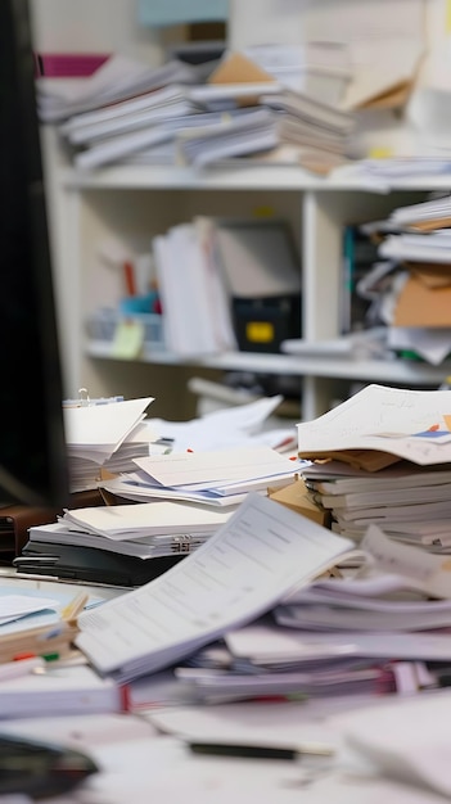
### Looking at this picture, how long is the black pen at (261, 750) (metres)? Reply in plain English.
Taking its longest dimension, the black pen at (261, 750) measures about 0.13 m.

### Camera distance of the stack of folders at (118, 542) (metres)? Reply in plain English.
The camera sees the stack of folders at (118, 542) at a depth of 2.12 m.

### the depth at the black pen at (261, 750) (metres)? Reply in plain English.
The distance from the camera to the black pen at (261, 750) is 1.72 m.

### Need depth of the brown envelope at (239, 71) from the camera. (Unit: metres) Reply in plain English.
From the viewpoint of this photo, the brown envelope at (239, 71) is 4.01 m away.

